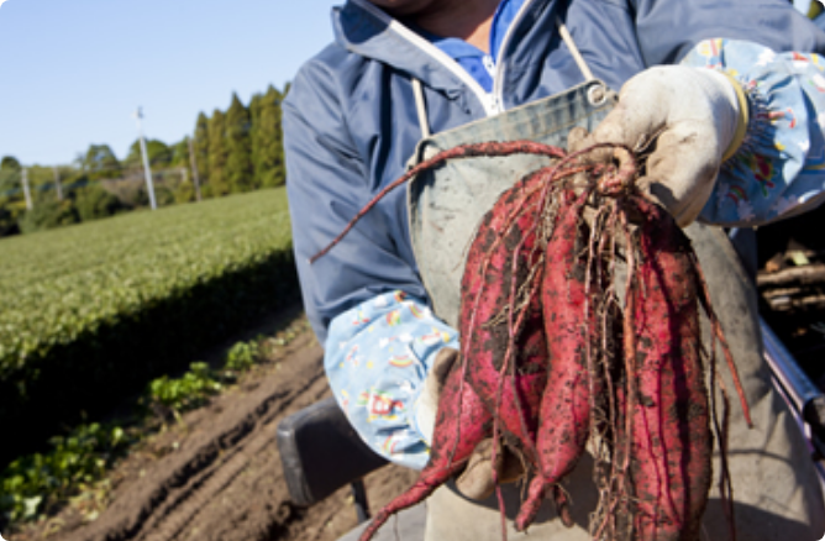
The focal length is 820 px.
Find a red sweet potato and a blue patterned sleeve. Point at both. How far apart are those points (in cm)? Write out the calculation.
Red sweet potato: pixel (563, 357), depth ≈ 61.1 cm
Blue patterned sleeve: pixel (385, 371), depth ≈ 65.7 cm
Offset in the image plane ≈ 13.5 cm
Depth offset = 65.7 - 61.1 = 4.6 cm
Distance = sqrt(offset in the image plane^2 + depth offset^2) = sqrt(13.5^2 + 4.6^2) = 14.3 cm
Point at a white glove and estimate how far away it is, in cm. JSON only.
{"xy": [679, 130], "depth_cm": 59.8}
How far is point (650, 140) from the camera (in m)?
0.607
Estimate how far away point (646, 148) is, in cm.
61.3
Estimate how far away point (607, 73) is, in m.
0.668
